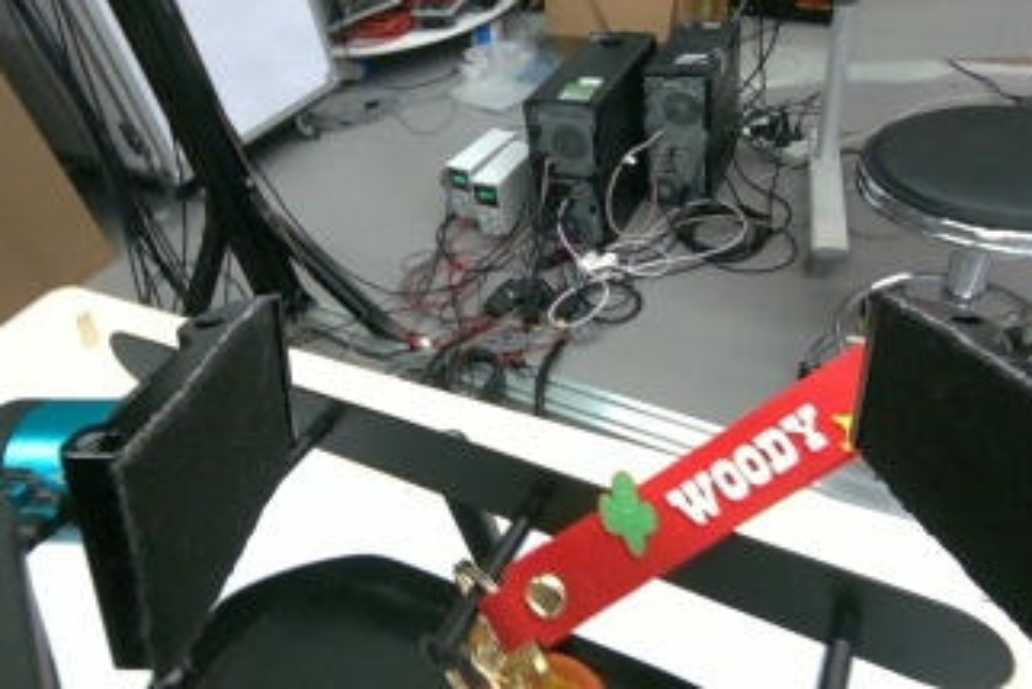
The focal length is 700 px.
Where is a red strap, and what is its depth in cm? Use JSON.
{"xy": [661, 520], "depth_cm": 13.1}
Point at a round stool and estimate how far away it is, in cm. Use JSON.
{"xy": [1007, 181], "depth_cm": 81.1}
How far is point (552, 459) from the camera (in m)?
0.408
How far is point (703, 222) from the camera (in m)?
1.598
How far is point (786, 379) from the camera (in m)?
1.210
